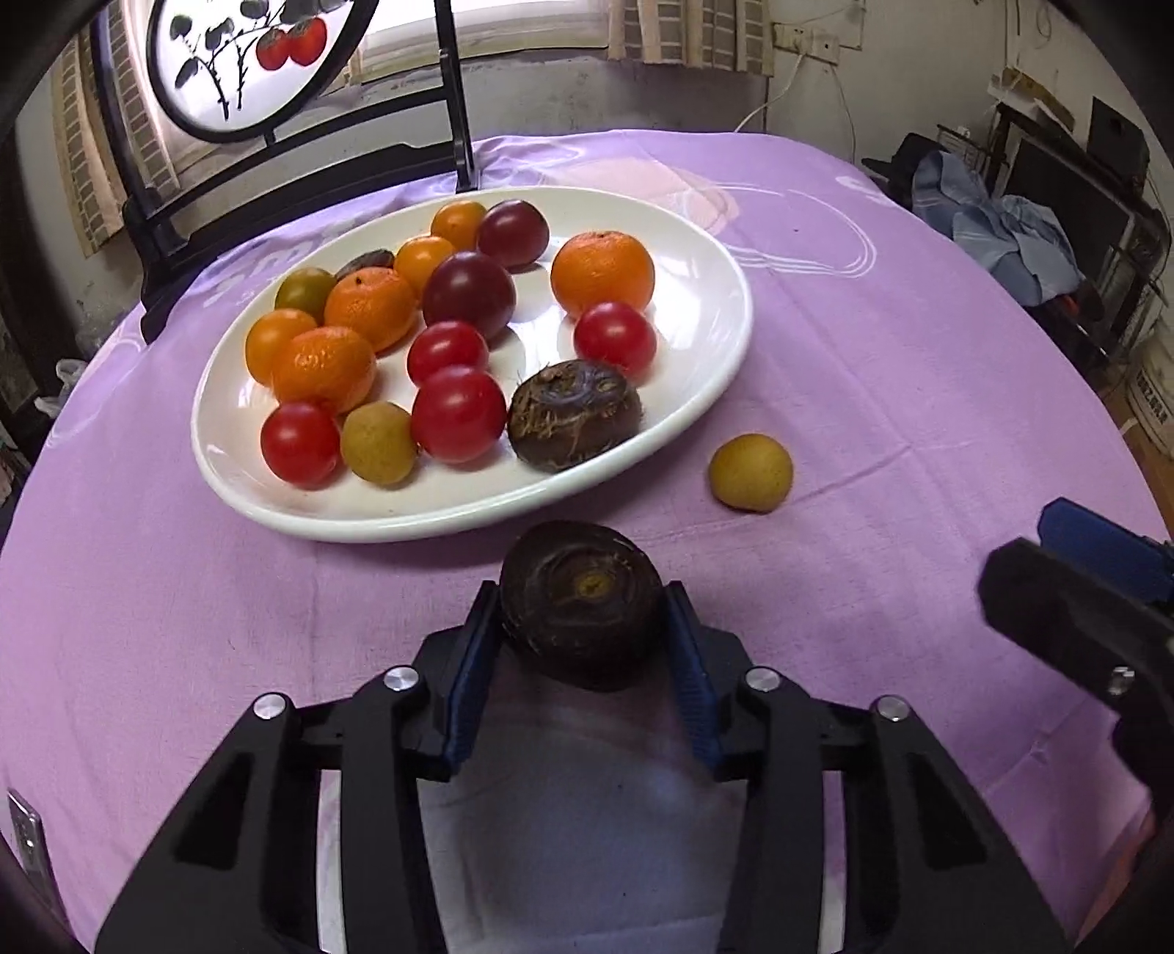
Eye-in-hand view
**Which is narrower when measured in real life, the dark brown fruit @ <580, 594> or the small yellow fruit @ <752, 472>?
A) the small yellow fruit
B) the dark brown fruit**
A

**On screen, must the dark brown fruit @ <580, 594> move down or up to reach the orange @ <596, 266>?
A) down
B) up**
B

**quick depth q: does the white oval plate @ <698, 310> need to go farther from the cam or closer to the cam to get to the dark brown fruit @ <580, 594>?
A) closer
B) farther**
A

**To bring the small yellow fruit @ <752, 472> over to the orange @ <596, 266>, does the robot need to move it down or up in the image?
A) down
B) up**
B

